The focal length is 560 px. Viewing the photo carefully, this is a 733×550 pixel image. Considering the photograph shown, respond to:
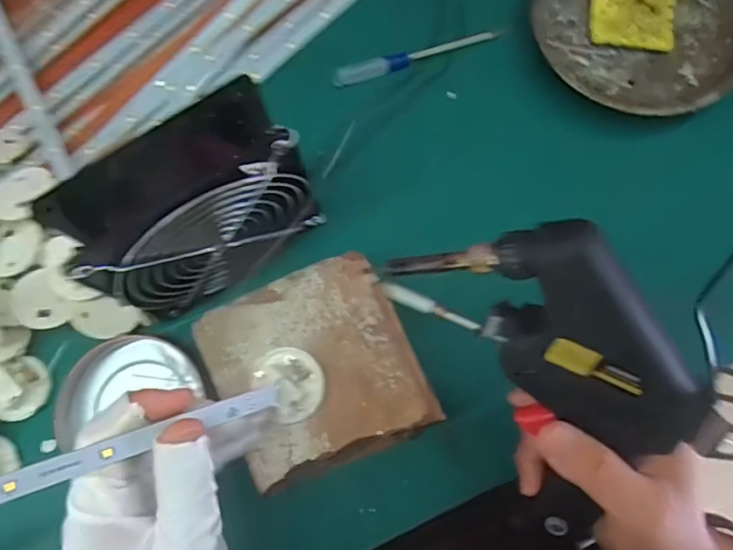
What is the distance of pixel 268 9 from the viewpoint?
387 mm

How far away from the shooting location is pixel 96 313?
339mm

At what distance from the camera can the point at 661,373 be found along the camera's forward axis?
0.22m

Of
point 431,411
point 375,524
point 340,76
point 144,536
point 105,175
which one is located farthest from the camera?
point 340,76

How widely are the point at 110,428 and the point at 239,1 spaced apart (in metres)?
0.30

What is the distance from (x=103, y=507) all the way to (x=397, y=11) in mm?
350

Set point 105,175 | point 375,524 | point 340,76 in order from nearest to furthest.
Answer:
point 105,175, point 375,524, point 340,76

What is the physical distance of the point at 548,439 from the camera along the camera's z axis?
0.25m

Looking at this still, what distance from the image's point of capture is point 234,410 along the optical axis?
0.26 m

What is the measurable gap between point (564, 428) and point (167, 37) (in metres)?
0.35

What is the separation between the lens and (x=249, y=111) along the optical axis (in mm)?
272

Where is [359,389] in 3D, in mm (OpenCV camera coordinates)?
(-4, 61, 298)

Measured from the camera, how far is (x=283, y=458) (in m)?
0.29

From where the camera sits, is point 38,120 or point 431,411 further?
point 38,120

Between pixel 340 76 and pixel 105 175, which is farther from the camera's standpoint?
pixel 340 76

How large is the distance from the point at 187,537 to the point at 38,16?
0.35 meters

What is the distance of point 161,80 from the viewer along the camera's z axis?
376 mm

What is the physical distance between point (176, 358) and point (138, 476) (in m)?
0.12

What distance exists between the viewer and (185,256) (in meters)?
0.29

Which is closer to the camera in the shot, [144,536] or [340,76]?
[144,536]

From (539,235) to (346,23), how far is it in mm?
255

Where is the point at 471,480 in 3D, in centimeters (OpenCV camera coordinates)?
(6.3, 12.3, 33.3)

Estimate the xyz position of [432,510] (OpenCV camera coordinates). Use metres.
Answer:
(0.040, 0.142, 0.335)
